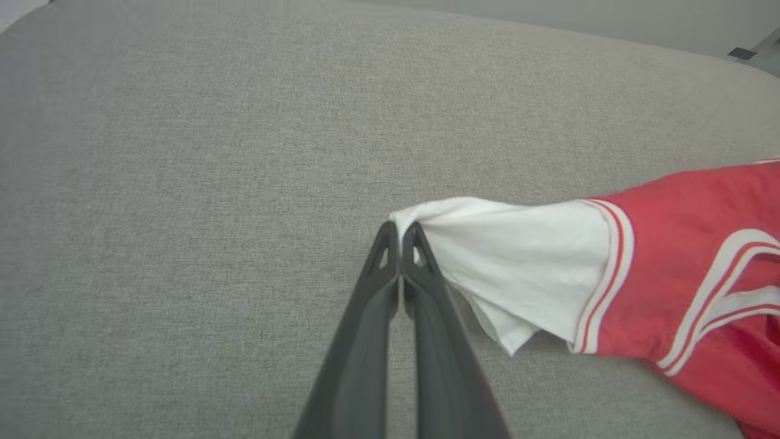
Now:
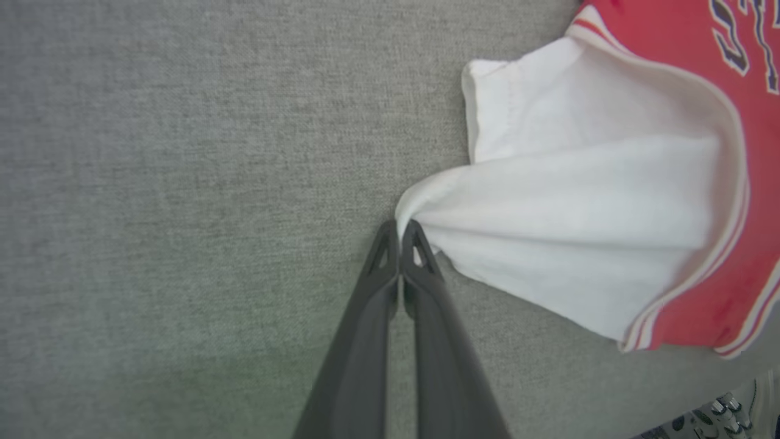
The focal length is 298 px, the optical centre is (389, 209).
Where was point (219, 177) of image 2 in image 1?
[273, 332]
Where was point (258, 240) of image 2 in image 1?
[287, 371]
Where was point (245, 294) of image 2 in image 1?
[275, 405]
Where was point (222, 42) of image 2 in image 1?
[286, 260]
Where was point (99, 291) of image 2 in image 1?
[198, 395]
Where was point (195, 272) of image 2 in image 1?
[251, 388]
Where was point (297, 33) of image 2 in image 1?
[323, 254]
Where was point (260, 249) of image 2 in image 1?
[288, 376]
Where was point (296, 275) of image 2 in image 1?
[306, 395]
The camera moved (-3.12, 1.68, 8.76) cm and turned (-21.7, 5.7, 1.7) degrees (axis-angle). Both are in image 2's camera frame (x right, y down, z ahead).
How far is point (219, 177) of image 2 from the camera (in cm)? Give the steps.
Same point in image 1: (273, 332)
Lens distortion: small
With the camera's turn undone = (273, 332) rotated by (21.7, -5.7, -1.7) degrees = (250, 219)
Disparity in y = 219 - 177 = 42 px
Pixels from centre = 219 - 209 = 10 px
Depth = (focal length * move down - pixels from centre * move ahead) / disparity = (298 * 1.68 - 10 * 8.76) / 42 = (500.64 - 87.6) / 42 = 413.04 / 42 = 9.8 cm
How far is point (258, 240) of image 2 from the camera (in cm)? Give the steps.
Same point in image 1: (287, 371)
Lens distortion: small
With the camera's turn undone = (287, 371) rotated by (21.7, -5.7, -1.7) degrees = (270, 251)
Disparity in x = 270 - 258 = 12 px
Pixels from centre = 270 - 389 = -119 px
Depth = (focal length * move right - pixels from centre * move ahead) / disparity = (298 * (-3.12) - (-119) * 8.76) / 12 = (-929.76 - (-1042.44)) / 12 = 112.68 / 12 = 9.4 cm
